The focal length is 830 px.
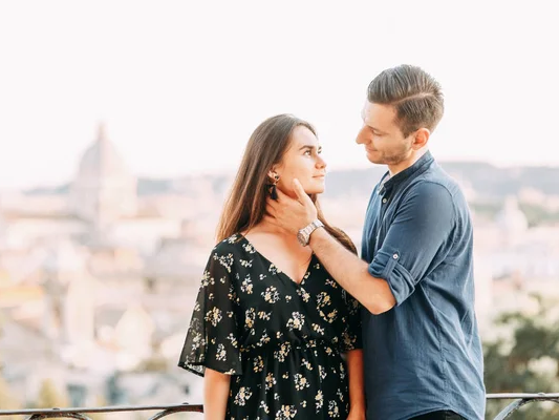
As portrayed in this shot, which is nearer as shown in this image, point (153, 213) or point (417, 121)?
point (417, 121)

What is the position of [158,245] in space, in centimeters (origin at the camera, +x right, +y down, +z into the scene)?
(-820, 239, 5658)

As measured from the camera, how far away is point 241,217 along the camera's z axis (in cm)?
181

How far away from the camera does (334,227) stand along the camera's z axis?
1.79 m

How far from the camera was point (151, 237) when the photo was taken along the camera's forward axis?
63825 mm

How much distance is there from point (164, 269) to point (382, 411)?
5205 centimetres

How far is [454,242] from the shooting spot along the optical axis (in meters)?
1.61

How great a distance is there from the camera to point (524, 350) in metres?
16.0

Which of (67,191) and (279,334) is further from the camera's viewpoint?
(67,191)

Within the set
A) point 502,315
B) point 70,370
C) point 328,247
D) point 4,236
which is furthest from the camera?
point 4,236

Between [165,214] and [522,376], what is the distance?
50206 mm

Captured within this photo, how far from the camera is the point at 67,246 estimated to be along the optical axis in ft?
178

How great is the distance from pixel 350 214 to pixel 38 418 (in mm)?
45730

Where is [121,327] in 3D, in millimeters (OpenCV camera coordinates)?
(-8983, 6633, 47202)

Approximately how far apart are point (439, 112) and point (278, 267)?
0.45 metres

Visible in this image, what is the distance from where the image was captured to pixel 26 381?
137 ft

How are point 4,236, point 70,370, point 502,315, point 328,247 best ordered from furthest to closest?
point 4,236, point 70,370, point 502,315, point 328,247

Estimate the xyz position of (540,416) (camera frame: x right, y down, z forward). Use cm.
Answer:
(478, 377, 1524)

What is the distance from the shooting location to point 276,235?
1.78 m

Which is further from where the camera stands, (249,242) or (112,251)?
(112,251)

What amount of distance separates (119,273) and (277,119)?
54.1 m

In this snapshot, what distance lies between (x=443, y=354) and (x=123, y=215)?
6468cm

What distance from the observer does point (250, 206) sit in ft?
5.92
